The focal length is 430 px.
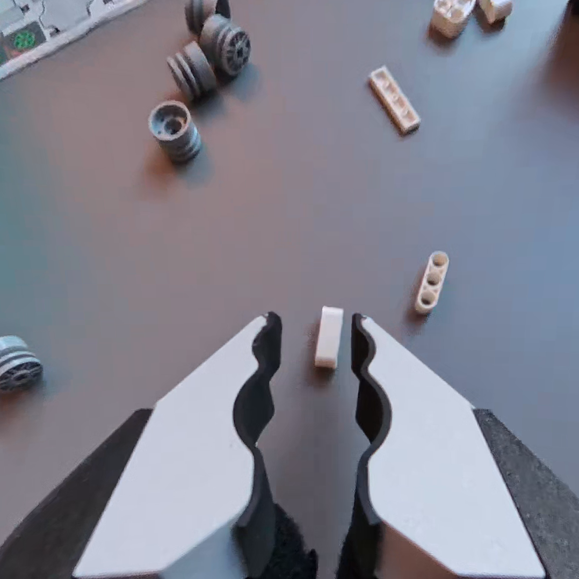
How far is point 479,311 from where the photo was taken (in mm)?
165

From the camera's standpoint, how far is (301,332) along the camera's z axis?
0.563ft

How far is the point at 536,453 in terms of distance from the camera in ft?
0.467

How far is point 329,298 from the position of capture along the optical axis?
0.175 m

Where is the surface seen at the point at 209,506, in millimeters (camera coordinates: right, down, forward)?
(-13, 37, 69)

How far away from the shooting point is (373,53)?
0.704ft

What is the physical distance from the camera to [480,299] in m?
0.166

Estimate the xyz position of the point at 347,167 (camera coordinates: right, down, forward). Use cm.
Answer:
(2.6, -4.9, 19.5)

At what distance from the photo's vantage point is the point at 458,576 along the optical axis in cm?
5.5

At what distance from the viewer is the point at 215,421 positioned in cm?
8.9

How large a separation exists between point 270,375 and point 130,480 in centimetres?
5.8

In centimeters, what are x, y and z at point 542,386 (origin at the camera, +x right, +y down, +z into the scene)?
(9.4, 3.7, 15.1)

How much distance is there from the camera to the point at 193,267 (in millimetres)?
188
